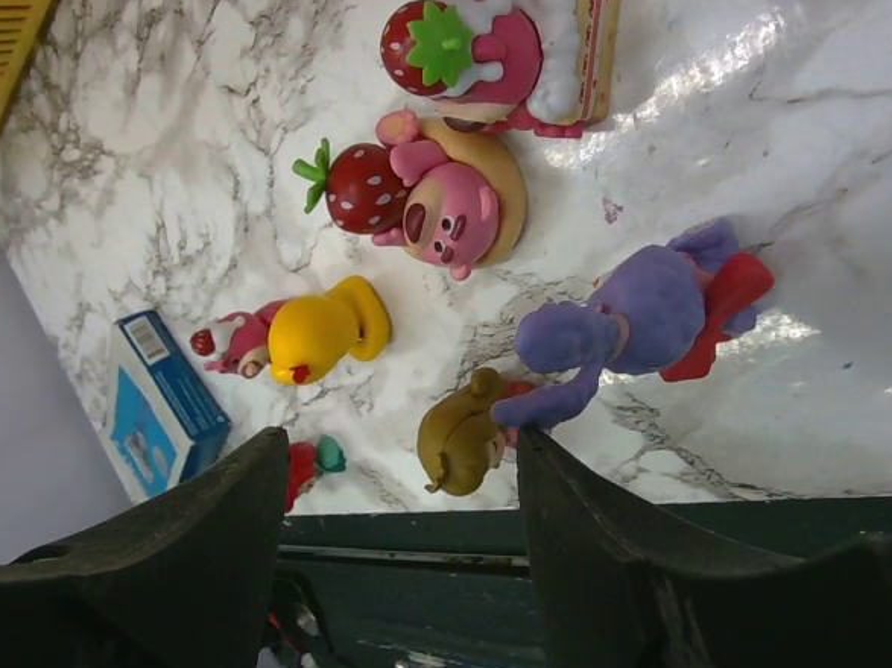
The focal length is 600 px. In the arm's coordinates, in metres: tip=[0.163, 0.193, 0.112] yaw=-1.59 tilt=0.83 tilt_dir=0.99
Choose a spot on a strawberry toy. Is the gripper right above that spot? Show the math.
Strawberry toy: pixel (363, 187)
Spot straight below the gripper: (597, 326)
Error right in the picture ≈ -0.062 m
Error up in the picture ≈ 0.049 m
Picture right, in the arm's axes = (cos(yaw), sin(yaw)) = (cos(-1.59), sin(-1.59)) = (-0.019, -1.000)
Picture up, in the arm's axes = (-sin(yaw), cos(yaw)) = (1.000, -0.019)
Move = error right × picture right + error up × picture up = -0.062 × (-0.019, -1.000) + 0.049 × (1.000, -0.019) = (0.050, 0.061) m
Goal = tip + move = (0.163, 0.193) + (0.050, 0.061) = (0.213, 0.254) m
Distance to move = √(0.050² + 0.061²) = 0.079 m
Lined up (within 0.02 m)? 0.079 ≥ 0.02, so no
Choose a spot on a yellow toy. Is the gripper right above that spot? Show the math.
Yellow toy: pixel (316, 330)
Spot straight below the gripper: (597, 326)
Error right in the picture ≈ -0.106 m
Error up in the picture ≈ -0.017 m
Picture right, in the arm's axes = (cos(yaw), sin(yaw)) = (cos(-1.59), sin(-1.59)) = (-0.019, -1.000)
Picture up, in the arm's axes = (-sin(yaw), cos(yaw)) = (1.000, -0.019)
Move = error right × picture right + error up × picture up = -0.106 × (-0.019, -1.000) + (-0.017) × (1.000, -0.019) = (-0.015, 0.106) m
Goal = tip + move = (0.163, 0.193) + (-0.015, 0.106) = (0.148, 0.299) m
Distance to move = √((-0.015)² + 0.106²) = 0.107 m
Lined up (within 0.02 m)? 0.107 ≥ 0.02, so no
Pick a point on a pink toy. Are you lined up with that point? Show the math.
Pink toy: pixel (231, 342)
Spot straight below the gripper: (597, 326)
Error right in the picture ≈ -0.162 m
Error up in the picture ≈ -0.036 m
Picture right, in the arm's axes = (cos(yaw), sin(yaw)) = (cos(-1.59), sin(-1.59)) = (-0.019, -1.000)
Picture up, in the arm's axes = (-sin(yaw), cos(yaw)) = (1.000, -0.019)
Move = error right × picture right + error up × picture up = -0.162 × (-0.019, -1.000) + (-0.036) × (1.000, -0.019) = (-0.033, 0.163) m
Goal = tip + move = (0.163, 0.193) + (-0.033, 0.163) = (0.130, 0.356) m
Distance to move = √((-0.033)² + 0.163²) = 0.166 m
Lined up (within 0.02 m)? 0.166 ≥ 0.02, so no
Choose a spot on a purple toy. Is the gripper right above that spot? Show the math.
Purple toy: pixel (676, 299)
Spot straight below the gripper: (597, 326)
Error right in the picture ≈ 0.040 m
Error up in the picture ≈ 0.033 m
Picture right, in the arm's axes = (cos(yaw), sin(yaw)) = (cos(-1.59), sin(-1.59)) = (-0.019, -1.000)
Picture up, in the arm's axes = (-sin(yaw), cos(yaw)) = (1.000, -0.019)
Move = error right × picture right + error up × picture up = 0.040 × (-0.019, -1.000) + 0.033 × (1.000, -0.019) = (0.032, -0.041) m
Goal = tip + move = (0.163, 0.193) + (0.032, -0.041) = (0.195, 0.152) m
Distance to move = √(0.032² + (-0.041)²) = 0.052 m
Lined up (within 0.02 m)? 0.052 ≥ 0.02, so no
